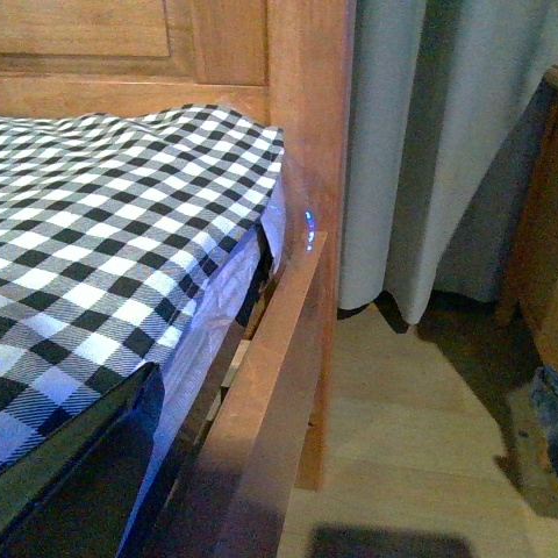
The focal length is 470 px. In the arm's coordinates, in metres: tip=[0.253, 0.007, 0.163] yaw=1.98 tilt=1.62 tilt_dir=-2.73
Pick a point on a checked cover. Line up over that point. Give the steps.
Checked cover: at (73, 233)
Spot straight below the gripper: (338, 463)
Gap right in the picture ≈ -0.116 m
Gap up in the picture ≈ 0.121 m
Picture right, in the arm's axes = (cos(yaw), sin(yaw)) = (cos(1.98), sin(1.98)) = (-0.398, 0.917)
Picture up, in the arm's axes = (-sin(yaw), cos(yaw)) = (-0.917, -0.398)
Move = gap right · picture right + gap up · picture up = -0.116 · (-0.398, 0.917) + 0.121 · (-0.917, -0.398) = (-0.065, -0.155) m
New position = tip + move = (0.253, 0.007) + (-0.065, -0.155) = (0.188, -0.148) m
Distance to move = √((-0.065)² + (-0.155)²) = 0.168 m
Lined up before the move (within 0.02 m)? 0.168 ≥ 0.02, so no
